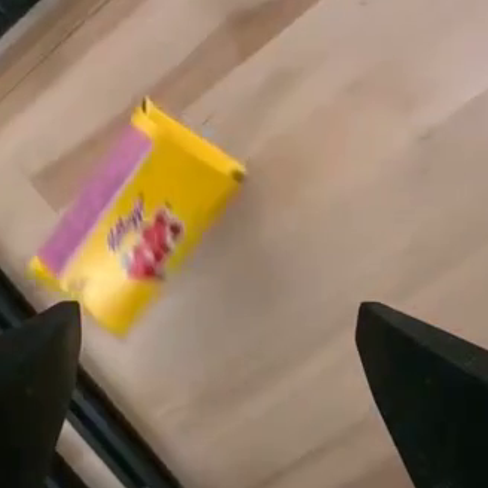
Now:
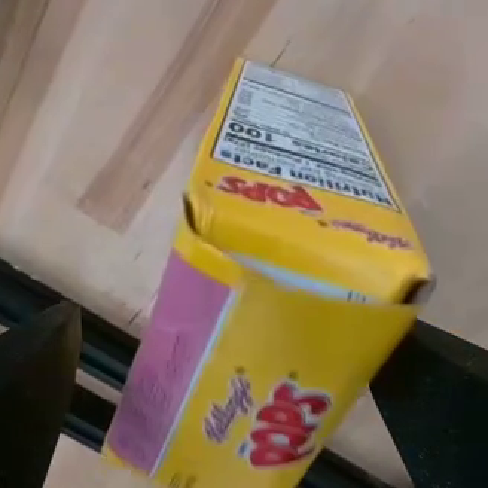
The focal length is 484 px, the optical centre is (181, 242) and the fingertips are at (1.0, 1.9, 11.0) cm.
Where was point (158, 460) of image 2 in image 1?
[69, 260]
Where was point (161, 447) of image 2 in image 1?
[75, 249]
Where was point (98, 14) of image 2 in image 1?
[104, 51]
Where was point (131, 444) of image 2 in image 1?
[59, 250]
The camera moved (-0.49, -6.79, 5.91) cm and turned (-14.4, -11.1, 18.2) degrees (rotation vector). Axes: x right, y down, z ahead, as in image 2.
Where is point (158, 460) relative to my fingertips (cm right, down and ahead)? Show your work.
Match in image 1: (69, 260)
Lens distortion: small
With the camera's turn undone = (69, 260) rotated by (14.4, 11.1, -18.2) degrees = (155, 159)
Parallax in y = 159 − 460 = -301 px
Pixels from centre = 159 − 242 = -83 px
Depth = (focal length × move down − pixels from centre × move ahead) ÷ parallax = (484 × (-6.79) − (-83) × 5.91) ÷ (-301) = (-3286.36 − (-490.53)) ÷ (-301) = -2795.83 ÷ (-301) = 9.3 cm
Right of the camera = (x − centre x) × depth ÷ focal length = (158 − 181) × 9.3 ÷ 484 = -0.4 cm
Down from the camera = (y − centre y) × depth ÷ focal length = (460 − 242) × 9.3 ÷ 484 = 4.2 cm
From the fingertips = (right, down, depth) − fingertips = (-0.4, 4.2, 9.3) − (1.0, 1.9, 11.0) = (-1.4, 2.3, -1.7) cm
Is that point where the fingertips would close? maybe
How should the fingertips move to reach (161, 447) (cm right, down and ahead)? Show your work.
Match in image 1: (75, 249)
Lens distortion: small
With the camera's turn undone = (75, 249) rotated by (14.4, 11.1, -18.2) degrees = (156, 147)
Parallax in y = 147 − 447 = -300 px
Pixels from centre = 147 − 242 = -95 px
Depth = (focal length × move down − pixels from centre × move ahead) ÷ parallax = (484 × (-6.79) − (-95) × 5.91) ÷ (-300) = (-3286.36 − (-561.45)) ÷ (-300) = -2724.91 ÷ (-300) = 9.1 cm
Right of the camera = (x − centre x) × depth ÷ focal length = (161 − 181) × 9.1 ÷ 484 = -0.4 cm
Down from the camera = (y − centre y) × depth ÷ focal length = (447 − 242) × 9.1 ÷ 484 = 3.9 cm
From the fingertips = (right, down, depth) − fingertips = (-0.4, 3.9, 9.1) − (1.0, 1.9, 11.0) = (-1.4, 2.0, -1.9) cm
Is that point where the fingertips would close? maybe
